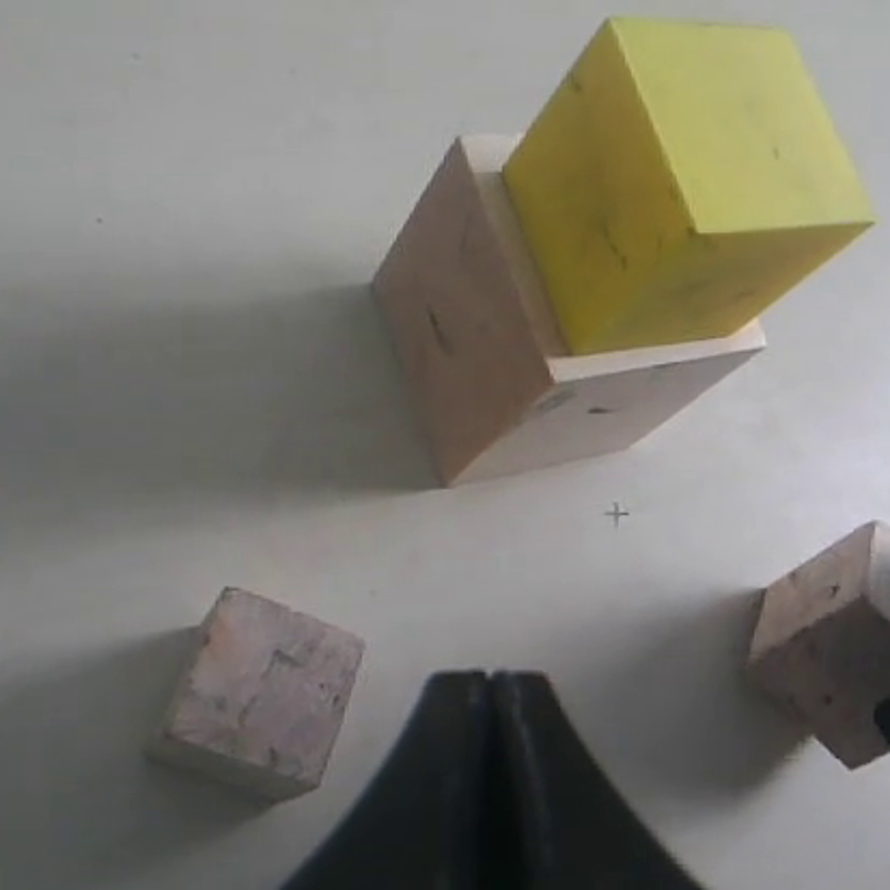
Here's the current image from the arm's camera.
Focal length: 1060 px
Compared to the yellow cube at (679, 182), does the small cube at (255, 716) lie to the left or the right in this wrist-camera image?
left
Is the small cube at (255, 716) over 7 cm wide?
No
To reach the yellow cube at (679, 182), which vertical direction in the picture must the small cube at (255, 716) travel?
up
